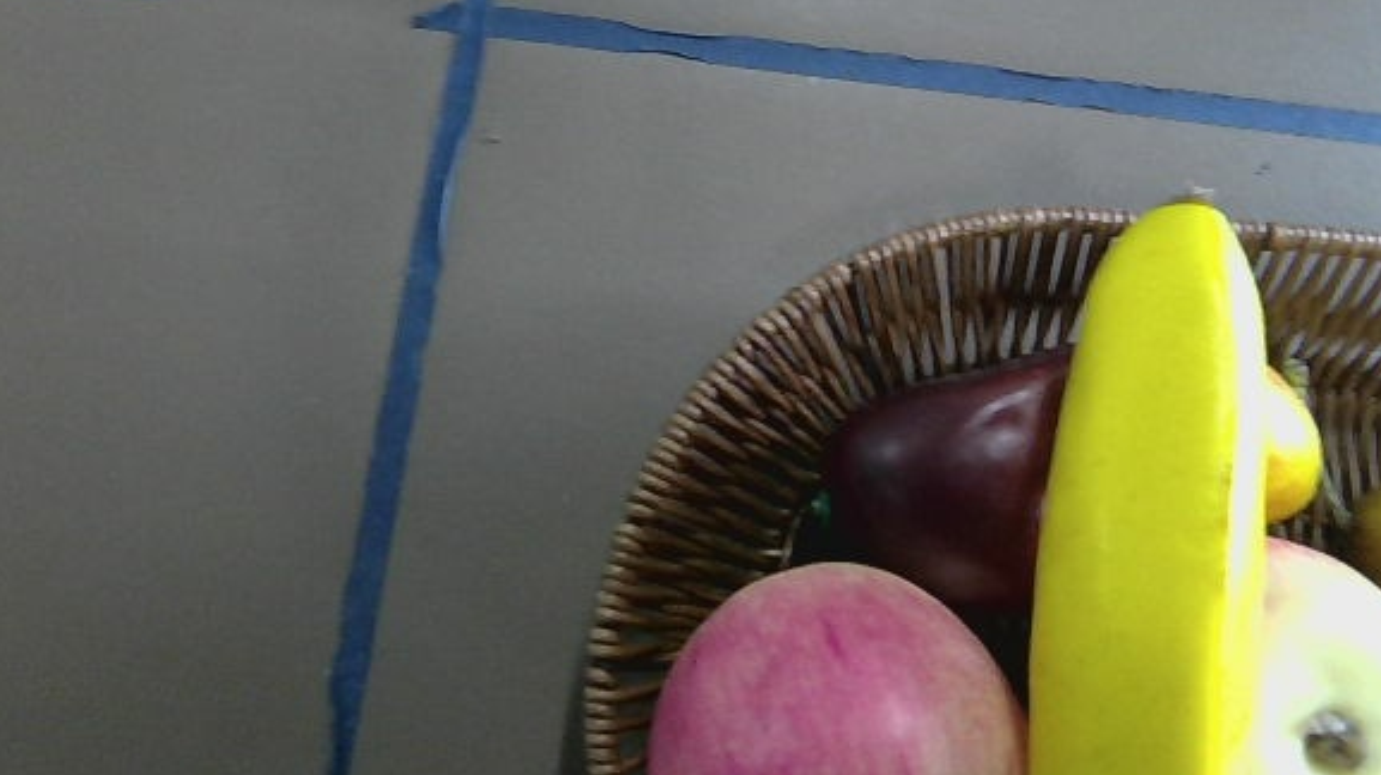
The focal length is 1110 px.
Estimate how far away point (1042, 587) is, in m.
0.221
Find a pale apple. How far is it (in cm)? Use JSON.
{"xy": [836, 749], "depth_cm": 20.9}
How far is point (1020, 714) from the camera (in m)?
0.224
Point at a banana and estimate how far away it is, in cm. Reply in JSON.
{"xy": [1150, 568], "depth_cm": 20.6}
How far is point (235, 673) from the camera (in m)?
0.292
